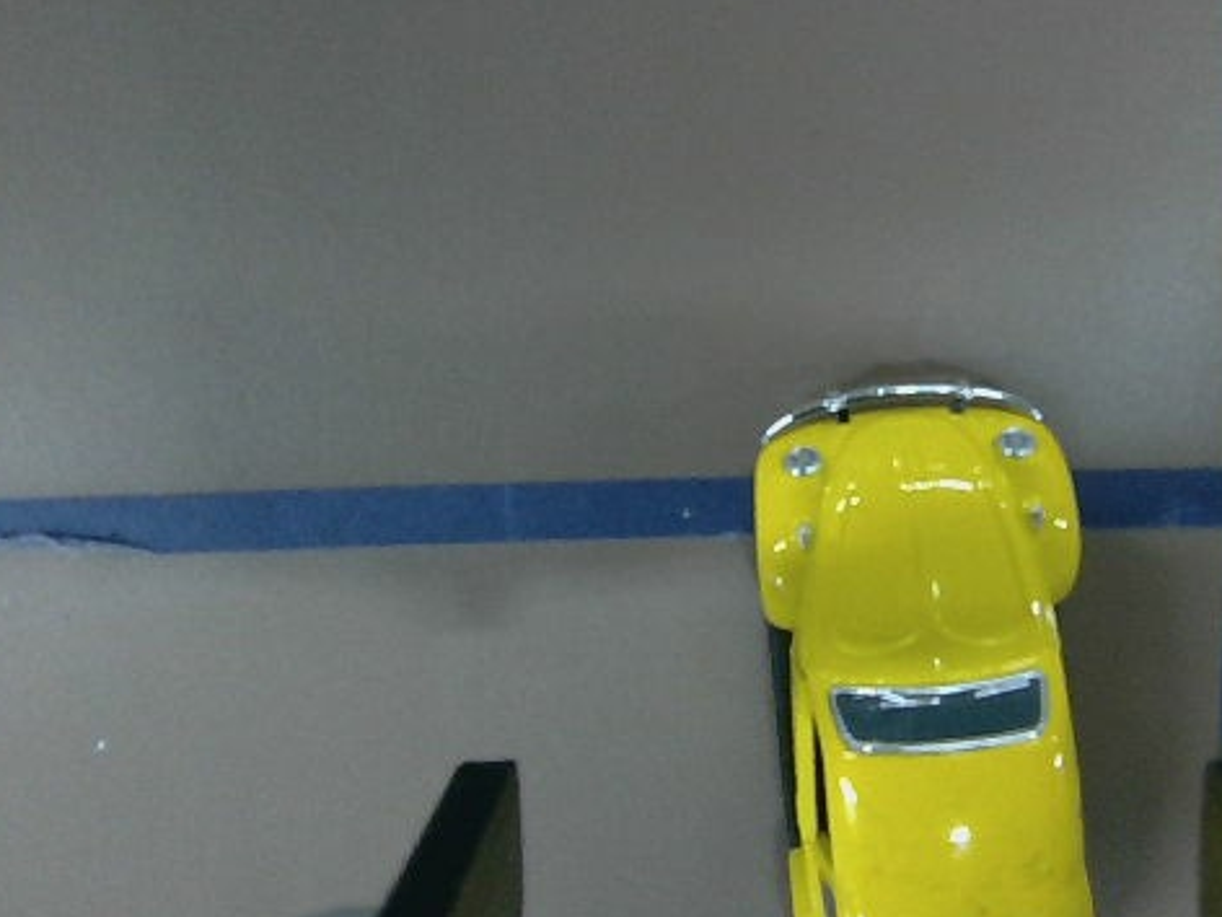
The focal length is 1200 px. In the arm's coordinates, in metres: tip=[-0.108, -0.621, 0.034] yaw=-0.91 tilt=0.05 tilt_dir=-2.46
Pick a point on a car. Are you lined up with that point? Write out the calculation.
Car: at (938, 752)
Going straight down, the gripper lands at: (852, 797)
Gap right in the picture ≈ 0.011 m
Gap up in the picture ≈ 0.006 m
Picture right, in the arm's axes = (cos(yaw), sin(yaw)) = (cos(-0.91), sin(-0.91)) = (0.614, -0.790)
Picture up, in the arm's axes = (-sin(yaw), cos(yaw)) = (0.790, 0.614)
Move = gap right × picture right + gap up × picture up = 0.011 × (0.614, -0.790) + 0.006 × (0.790, 0.614) = (0.011, -0.005) m
New position = tip + move = (-0.108, -0.621) + (0.011, -0.005) = (-0.097, -0.626) m
Distance to move = √(0.011² + (-0.005)²) = 0.012 m
Lined up (within 0.02 m)? 0.012 < 0.02, so yes
